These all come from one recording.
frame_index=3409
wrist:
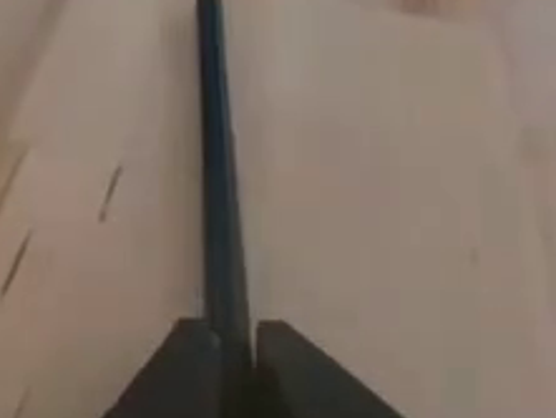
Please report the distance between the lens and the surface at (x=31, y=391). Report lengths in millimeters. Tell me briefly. Approximately 128 mm.
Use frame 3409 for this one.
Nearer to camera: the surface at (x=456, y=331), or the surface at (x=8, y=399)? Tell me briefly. It's the surface at (x=8, y=399).
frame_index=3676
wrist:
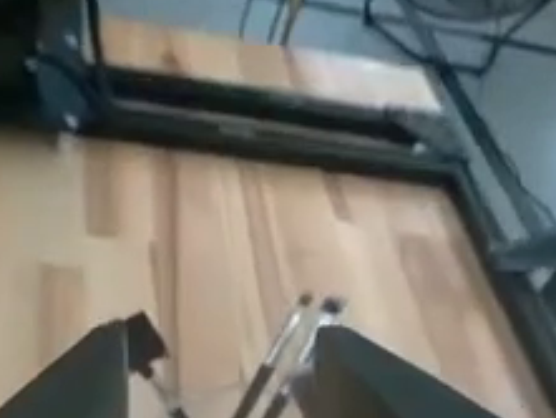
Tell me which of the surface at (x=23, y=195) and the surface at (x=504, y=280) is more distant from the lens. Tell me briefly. That's the surface at (x=504, y=280).
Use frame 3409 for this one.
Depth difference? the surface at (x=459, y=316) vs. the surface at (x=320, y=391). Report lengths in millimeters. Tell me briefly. The surface at (x=459, y=316) is 75 mm farther back.
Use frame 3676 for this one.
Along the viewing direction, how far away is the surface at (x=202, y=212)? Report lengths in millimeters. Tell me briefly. Somewhere near 566 mm.
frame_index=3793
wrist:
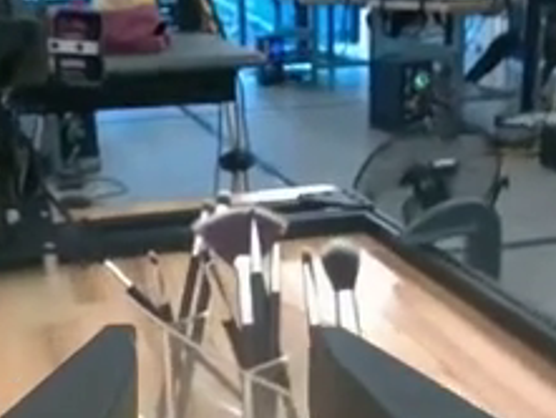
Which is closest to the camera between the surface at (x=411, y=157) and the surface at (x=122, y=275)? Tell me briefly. The surface at (x=122, y=275).
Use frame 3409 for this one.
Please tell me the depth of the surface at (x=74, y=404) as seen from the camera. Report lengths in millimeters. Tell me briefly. Estimated at 128 mm.
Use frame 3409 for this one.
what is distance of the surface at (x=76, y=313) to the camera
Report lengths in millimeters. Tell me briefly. 140 mm from the camera.
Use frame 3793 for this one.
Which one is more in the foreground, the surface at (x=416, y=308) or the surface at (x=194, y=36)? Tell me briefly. The surface at (x=416, y=308) is closest.
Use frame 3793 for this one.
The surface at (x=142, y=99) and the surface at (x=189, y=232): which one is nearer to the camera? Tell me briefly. The surface at (x=189, y=232) is closer.
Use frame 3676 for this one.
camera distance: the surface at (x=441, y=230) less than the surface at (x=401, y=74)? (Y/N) Y
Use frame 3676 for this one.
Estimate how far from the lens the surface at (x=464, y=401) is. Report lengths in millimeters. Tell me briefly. 86 mm from the camera.
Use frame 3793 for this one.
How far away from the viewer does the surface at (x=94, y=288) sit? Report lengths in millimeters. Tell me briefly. I'd estimate 680 mm.
